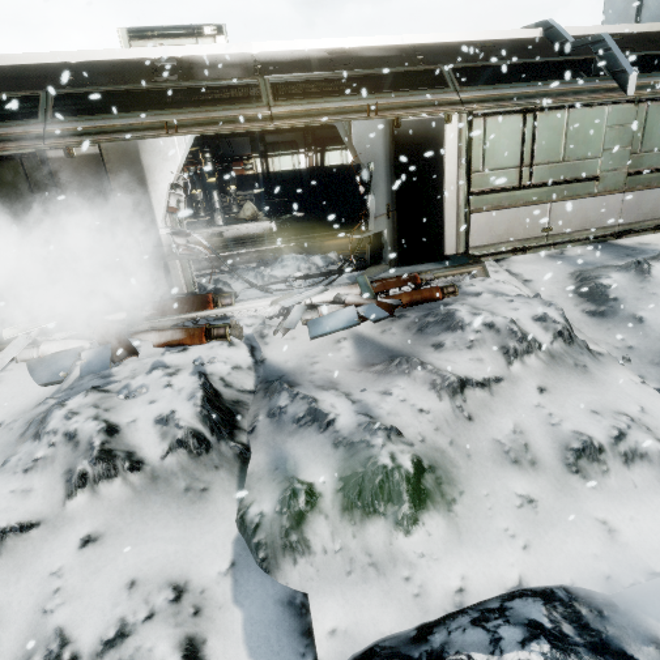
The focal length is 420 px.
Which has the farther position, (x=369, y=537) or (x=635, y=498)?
(x=635, y=498)

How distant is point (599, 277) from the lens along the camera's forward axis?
705 centimetres

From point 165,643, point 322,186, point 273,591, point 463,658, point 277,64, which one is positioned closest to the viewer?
point 463,658

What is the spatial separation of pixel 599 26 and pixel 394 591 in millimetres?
13402

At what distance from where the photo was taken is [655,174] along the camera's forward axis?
27.9ft

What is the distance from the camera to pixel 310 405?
4740mm

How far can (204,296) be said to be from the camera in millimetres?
7114

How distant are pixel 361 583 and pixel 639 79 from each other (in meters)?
10.7

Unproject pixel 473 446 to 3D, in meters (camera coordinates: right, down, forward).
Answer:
(1.54, 1.22, 4.51)

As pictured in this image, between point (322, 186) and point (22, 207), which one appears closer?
point (22, 207)

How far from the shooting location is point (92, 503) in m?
4.03

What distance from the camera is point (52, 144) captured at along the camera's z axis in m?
6.53

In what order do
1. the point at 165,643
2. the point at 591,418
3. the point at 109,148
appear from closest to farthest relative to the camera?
1. the point at 165,643
2. the point at 591,418
3. the point at 109,148

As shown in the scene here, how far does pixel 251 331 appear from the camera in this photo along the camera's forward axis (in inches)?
268

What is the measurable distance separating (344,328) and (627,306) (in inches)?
180

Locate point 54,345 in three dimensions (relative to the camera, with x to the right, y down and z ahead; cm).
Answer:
(-411, 21, 645)

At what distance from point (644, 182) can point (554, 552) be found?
8439 millimetres

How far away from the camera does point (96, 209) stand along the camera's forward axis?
695cm

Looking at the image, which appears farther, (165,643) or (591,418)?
(591,418)

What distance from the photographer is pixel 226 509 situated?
422 centimetres

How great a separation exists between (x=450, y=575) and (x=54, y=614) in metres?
3.13

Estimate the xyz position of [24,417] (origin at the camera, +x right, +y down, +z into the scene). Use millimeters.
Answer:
(-3612, 1013, 5193)

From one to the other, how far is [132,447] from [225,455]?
897mm
